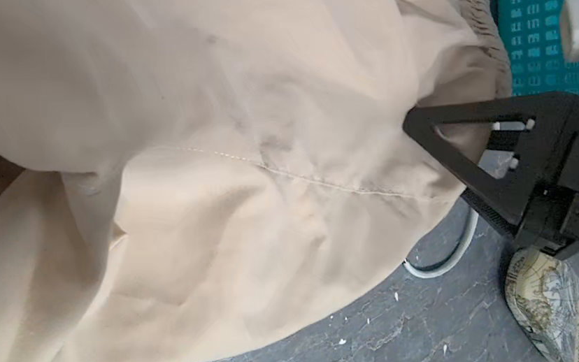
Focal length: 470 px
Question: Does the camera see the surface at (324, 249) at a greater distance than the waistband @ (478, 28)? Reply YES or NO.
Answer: NO

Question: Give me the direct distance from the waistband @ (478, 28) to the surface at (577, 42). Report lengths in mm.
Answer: 71 mm

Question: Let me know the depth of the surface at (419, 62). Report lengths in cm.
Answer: 30.7 cm

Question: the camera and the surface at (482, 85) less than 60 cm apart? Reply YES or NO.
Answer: YES

